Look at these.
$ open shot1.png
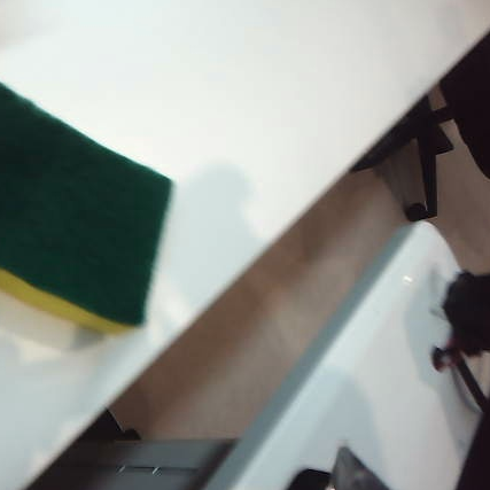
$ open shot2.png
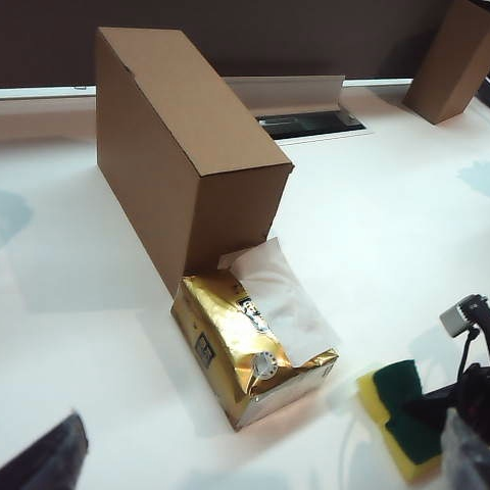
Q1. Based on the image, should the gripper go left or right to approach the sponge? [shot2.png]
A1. Right

